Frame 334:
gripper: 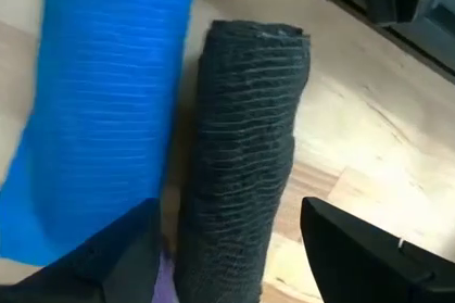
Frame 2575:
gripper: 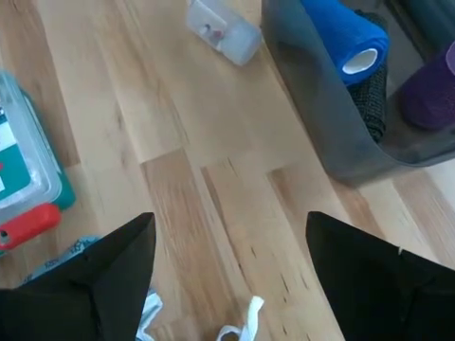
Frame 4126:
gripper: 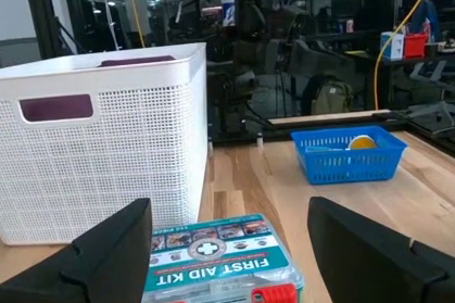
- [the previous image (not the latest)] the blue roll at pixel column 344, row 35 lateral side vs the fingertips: right
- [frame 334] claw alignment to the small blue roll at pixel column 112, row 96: left by 1.5 in, up by 1.4 in
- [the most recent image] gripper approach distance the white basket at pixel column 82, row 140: 10.9 in
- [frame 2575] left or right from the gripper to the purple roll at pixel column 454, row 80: right
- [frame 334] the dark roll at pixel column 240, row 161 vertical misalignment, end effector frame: up by 0.6 in
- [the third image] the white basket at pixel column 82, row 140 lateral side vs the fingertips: left
